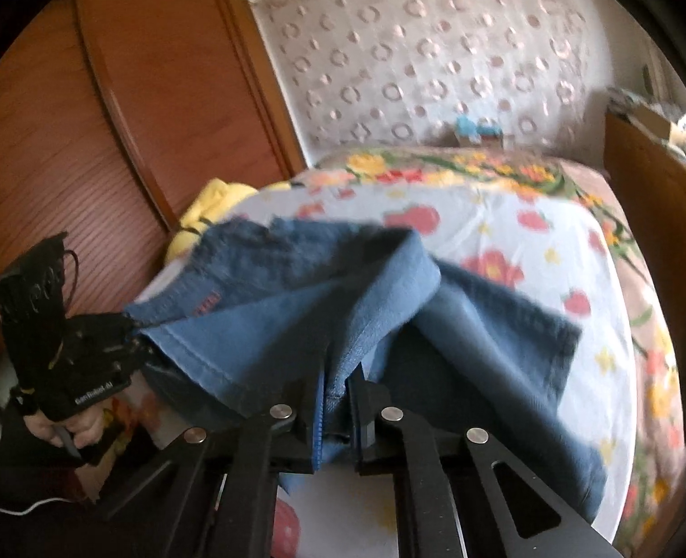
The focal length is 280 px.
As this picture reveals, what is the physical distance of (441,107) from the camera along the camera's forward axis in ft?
5.17

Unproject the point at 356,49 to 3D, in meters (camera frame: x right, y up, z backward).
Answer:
(0.113, 1.619, -1.461)

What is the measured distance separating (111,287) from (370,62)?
2010mm

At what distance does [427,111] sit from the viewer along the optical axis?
164.3 centimetres

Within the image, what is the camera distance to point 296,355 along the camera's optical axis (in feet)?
0.53

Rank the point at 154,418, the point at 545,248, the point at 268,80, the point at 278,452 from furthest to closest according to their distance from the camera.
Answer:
the point at 268,80, the point at 545,248, the point at 154,418, the point at 278,452

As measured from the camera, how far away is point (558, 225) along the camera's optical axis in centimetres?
27.0

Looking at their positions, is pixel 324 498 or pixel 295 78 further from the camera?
pixel 295 78

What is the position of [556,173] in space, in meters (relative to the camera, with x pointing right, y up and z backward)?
(0.929, 0.459, -0.869)

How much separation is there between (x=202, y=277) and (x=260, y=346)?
0.21 meters

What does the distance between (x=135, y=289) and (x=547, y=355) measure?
1055 mm

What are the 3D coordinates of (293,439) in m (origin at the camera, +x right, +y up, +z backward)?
(-0.014, -0.046, -0.069)

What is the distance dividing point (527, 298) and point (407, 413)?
19.2 centimetres

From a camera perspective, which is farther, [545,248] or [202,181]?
[202,181]

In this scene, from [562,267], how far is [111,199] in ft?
3.57

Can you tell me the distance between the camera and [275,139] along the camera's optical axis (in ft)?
4.09

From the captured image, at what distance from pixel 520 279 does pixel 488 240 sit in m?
0.07

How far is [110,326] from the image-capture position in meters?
0.17

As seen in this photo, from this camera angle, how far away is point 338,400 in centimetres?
9.8

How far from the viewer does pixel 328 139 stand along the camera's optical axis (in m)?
2.11

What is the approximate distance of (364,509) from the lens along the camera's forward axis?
5.27 inches

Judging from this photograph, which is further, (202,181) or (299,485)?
(202,181)

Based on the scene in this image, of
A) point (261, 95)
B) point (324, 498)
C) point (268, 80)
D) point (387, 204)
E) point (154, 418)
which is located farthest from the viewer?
point (268, 80)
